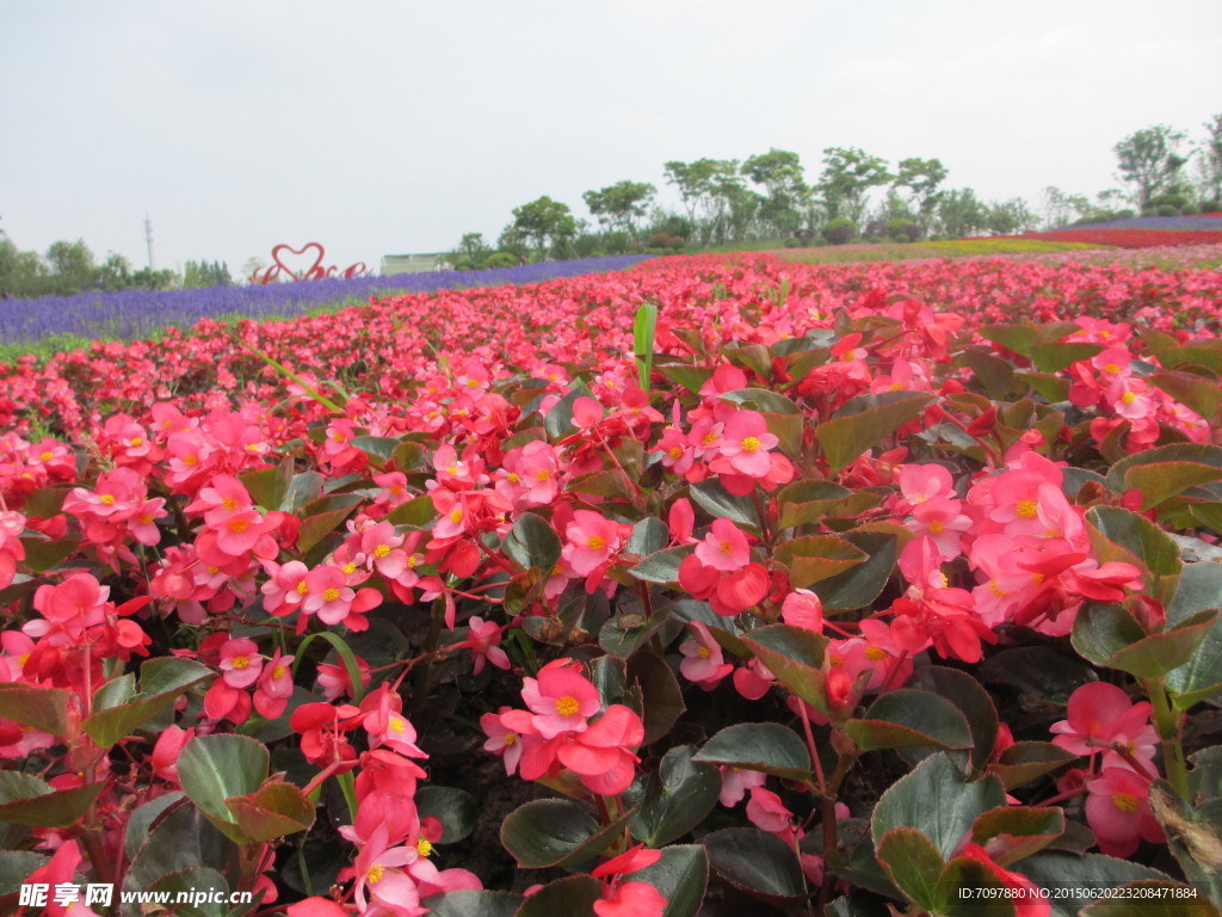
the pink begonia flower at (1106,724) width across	5.6 centimetres
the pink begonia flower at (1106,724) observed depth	46.5 centimetres
